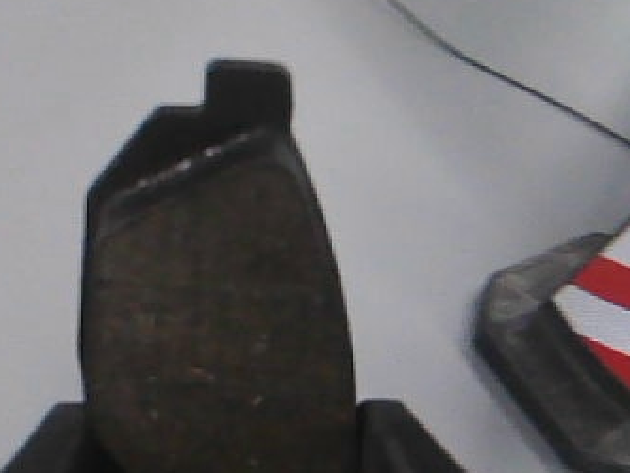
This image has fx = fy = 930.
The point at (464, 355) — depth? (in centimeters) 136.7
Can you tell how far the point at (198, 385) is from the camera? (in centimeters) 12.4
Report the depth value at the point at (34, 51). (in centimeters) 157.8
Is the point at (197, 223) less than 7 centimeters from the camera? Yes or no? No
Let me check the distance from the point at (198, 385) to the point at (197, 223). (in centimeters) 2.2
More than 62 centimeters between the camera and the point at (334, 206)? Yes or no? Yes
